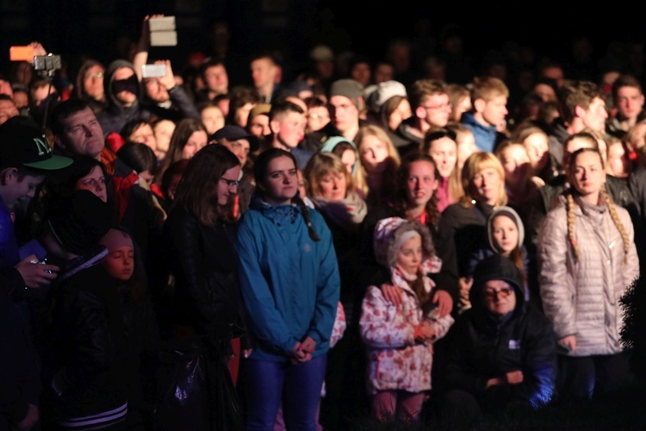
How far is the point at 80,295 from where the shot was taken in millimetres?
9646

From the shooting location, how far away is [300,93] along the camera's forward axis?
873 inches

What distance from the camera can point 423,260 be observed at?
15055mm

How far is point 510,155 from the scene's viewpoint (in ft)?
57.5

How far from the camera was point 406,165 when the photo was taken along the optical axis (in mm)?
15736

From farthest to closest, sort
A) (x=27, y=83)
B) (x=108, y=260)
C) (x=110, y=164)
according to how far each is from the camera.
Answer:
(x=27, y=83) > (x=110, y=164) > (x=108, y=260)

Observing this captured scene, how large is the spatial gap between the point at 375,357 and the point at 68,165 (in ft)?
11.6

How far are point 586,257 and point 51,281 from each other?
6.66 metres

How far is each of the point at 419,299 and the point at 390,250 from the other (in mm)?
354

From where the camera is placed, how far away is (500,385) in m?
14.6

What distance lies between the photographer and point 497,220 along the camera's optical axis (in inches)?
619

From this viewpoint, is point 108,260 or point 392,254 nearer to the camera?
point 108,260

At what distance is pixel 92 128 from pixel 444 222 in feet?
10.8

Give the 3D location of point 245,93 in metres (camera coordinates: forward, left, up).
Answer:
(19.03, 0.62, 0.97)

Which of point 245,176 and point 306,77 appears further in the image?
point 306,77

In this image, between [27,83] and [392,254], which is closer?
[392,254]

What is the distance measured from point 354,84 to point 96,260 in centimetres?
1227

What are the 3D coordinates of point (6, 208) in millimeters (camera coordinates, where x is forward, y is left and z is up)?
(10091, 1337, 31)

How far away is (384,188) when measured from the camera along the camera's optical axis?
654 inches

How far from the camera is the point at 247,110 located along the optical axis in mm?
18833

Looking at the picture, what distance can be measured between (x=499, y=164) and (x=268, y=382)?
354 centimetres

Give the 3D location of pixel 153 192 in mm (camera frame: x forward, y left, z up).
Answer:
(14973, 1060, 143)

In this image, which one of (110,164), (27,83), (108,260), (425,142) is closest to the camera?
(108,260)
